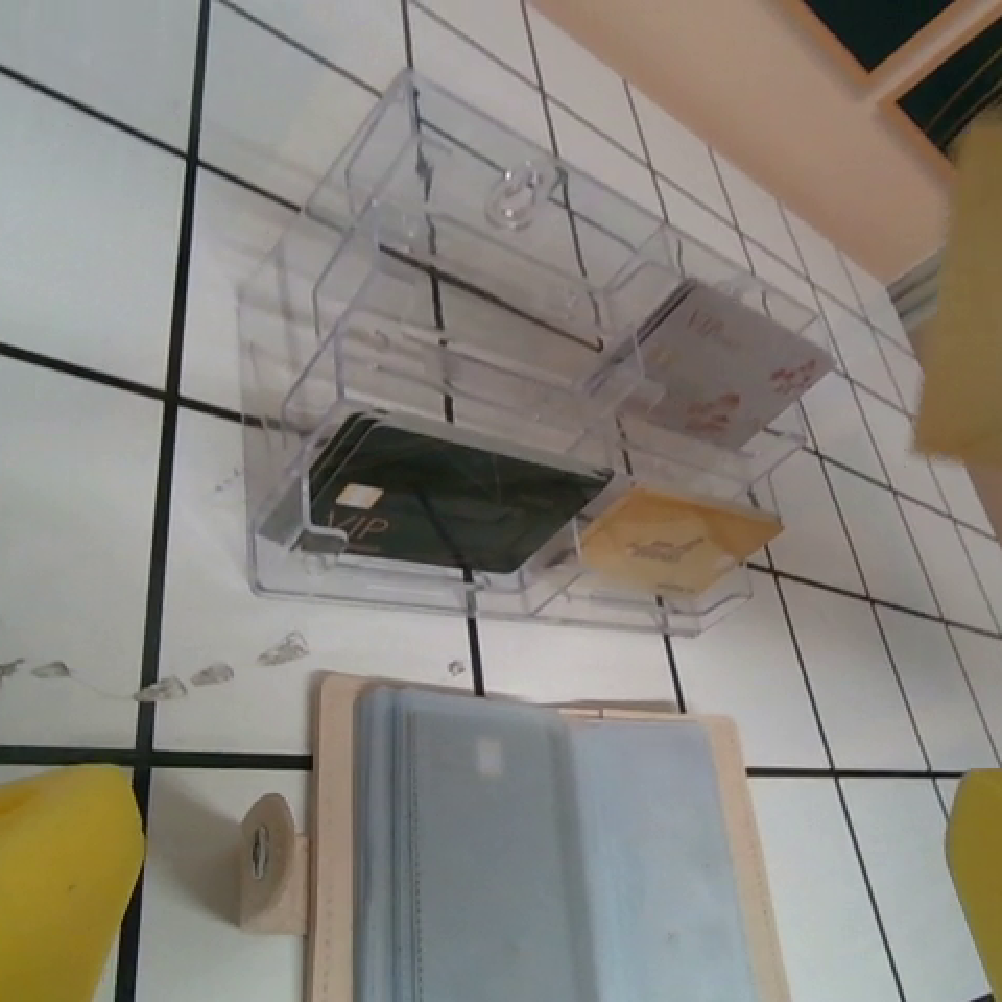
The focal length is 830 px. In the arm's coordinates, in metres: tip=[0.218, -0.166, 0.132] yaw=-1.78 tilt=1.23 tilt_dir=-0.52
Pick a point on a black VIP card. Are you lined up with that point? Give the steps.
Black VIP card: at (422, 491)
Spot straight below the gripper: (141, 944)
Error right in the image ~ 0.032 m
Error up in the image ~ 0.112 m
Image right, in the arm's axes = (cos(yaw), sin(yaw)) = (cos(-1.78), sin(-1.78)) = (-0.208, -0.978)
Image up, in the arm's axes = (-sin(yaw), cos(yaw)) = (0.978, -0.208)
Move = error right * image right + error up * image up = 0.032 * (-0.208, -0.978) + 0.112 * (0.978, -0.208) = (0.103, -0.055) m
Target = tip + move = (0.218, -0.166) + (0.103, -0.055) = (0.321, -0.221) m
Distance to move = sqrt(0.103**2 + (-0.055)**2) = 0.117 m
Lined up (within 0.02 m)? 0.117 >= 0.02, so no
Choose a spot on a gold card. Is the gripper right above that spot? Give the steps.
Gold card: at (673, 543)
Spot straight below the gripper: (141, 944)
Error right in the image ~ 0.140 m
Error up in the image ~ 0.144 m
Image right, in the arm's axes = (cos(yaw), sin(yaw)) = (cos(-1.78), sin(-1.78)) = (-0.208, -0.978)
Image up, in the arm's axes = (-sin(yaw), cos(yaw)) = (0.978, -0.208)
Move = error right * image right + error up * image up = 0.140 * (-0.208, -0.978) + 0.144 * (0.978, -0.208) = (0.112, -0.167) m
Target = tip + move = (0.218, -0.166) + (0.112, -0.167) = (0.330, -0.333) m
Distance to move = sqrt(0.112**2 + (-0.167)**2) = 0.201 m
Lined up (within 0.02 m)? 0.201 >= 0.02, so no
